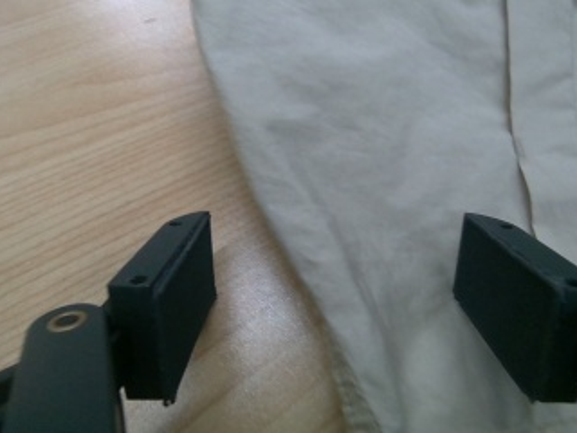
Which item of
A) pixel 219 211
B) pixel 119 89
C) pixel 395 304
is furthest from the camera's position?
pixel 119 89

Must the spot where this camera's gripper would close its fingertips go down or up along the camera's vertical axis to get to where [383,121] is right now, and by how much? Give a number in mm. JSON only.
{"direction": "up", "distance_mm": 34}

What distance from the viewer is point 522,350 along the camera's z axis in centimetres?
7.0

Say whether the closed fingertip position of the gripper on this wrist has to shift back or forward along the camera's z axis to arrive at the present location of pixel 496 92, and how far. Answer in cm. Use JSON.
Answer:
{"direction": "forward", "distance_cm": 1.9}

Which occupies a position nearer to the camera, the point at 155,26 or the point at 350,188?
the point at 350,188

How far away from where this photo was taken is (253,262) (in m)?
0.111

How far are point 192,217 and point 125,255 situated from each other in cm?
3.5

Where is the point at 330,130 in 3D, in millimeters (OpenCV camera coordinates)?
(11, -23, 103)

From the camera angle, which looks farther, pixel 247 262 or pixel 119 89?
pixel 119 89

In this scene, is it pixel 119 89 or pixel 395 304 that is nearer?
pixel 395 304

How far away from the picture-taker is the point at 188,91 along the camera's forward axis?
5.52 inches

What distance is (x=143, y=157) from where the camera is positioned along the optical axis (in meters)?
0.128

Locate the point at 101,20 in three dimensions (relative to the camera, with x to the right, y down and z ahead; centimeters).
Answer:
(-7.5, -7.8, 15.9)

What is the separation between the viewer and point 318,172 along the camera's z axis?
3.93 inches

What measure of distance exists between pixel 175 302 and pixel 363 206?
0.167ft

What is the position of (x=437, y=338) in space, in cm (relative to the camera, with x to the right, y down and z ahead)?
(3.7, 3.0, 9.5)

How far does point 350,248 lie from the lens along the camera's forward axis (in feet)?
0.308

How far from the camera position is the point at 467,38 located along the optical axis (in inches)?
5.36

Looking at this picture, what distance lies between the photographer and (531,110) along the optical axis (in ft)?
0.424

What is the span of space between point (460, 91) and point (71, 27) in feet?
0.492

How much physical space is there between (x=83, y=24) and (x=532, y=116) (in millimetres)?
172

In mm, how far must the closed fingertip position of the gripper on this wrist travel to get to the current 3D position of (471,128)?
60

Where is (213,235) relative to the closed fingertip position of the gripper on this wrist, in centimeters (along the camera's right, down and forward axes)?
(-3.6, -0.2, 0.2)

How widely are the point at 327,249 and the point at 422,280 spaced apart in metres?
0.024

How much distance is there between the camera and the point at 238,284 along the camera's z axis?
0.355ft

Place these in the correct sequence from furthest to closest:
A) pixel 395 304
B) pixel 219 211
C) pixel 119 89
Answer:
pixel 119 89, pixel 219 211, pixel 395 304

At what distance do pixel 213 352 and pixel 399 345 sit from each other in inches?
1.84
